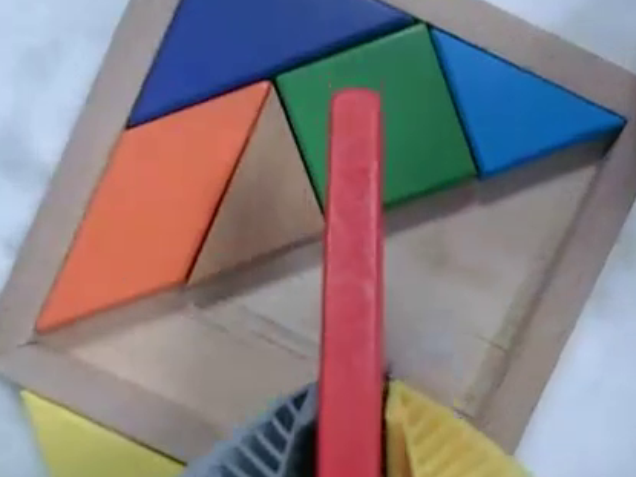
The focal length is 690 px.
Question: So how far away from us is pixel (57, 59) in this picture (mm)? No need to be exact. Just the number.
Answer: 177

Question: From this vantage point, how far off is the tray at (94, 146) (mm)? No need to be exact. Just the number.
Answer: 167

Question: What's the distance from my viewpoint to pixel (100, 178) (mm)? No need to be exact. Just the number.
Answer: 166

